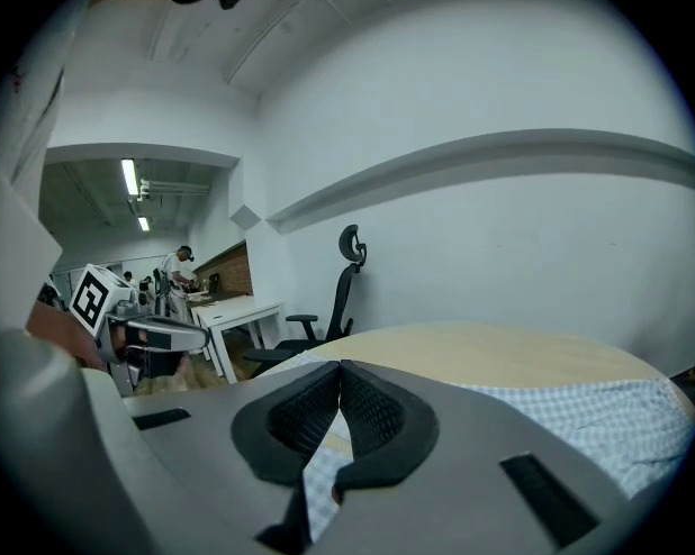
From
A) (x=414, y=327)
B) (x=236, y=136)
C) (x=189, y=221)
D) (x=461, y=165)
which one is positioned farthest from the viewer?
(x=189, y=221)

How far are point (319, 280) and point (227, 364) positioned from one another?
0.890m

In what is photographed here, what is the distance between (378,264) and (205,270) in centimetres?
437.0

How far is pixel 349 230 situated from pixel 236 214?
1290 mm

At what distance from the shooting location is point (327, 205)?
1.179 meters

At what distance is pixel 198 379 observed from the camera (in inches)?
49.76

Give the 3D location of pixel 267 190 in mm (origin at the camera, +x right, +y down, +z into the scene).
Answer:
(-720, -789, 1355)

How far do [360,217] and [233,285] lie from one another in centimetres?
239.9

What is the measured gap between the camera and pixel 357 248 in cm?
87.2

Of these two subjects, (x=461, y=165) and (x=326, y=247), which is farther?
(x=326, y=247)

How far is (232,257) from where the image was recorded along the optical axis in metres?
2.332

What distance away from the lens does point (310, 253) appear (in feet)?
4.367

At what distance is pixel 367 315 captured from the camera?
44.37 inches

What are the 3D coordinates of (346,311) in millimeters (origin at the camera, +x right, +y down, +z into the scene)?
(-4, 246, 1213)

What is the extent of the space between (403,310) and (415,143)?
2.957 ft

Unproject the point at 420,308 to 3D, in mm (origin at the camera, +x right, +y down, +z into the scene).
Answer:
(411, 175, 926)

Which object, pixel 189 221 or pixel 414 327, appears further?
pixel 189 221

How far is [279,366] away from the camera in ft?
1.398

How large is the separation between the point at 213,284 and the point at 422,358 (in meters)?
3.700

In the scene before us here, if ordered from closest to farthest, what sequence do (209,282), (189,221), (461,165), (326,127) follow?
(461,165), (326,127), (209,282), (189,221)

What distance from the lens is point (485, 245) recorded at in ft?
2.299

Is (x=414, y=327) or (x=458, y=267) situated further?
(x=458, y=267)

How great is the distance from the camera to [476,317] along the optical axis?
756 millimetres
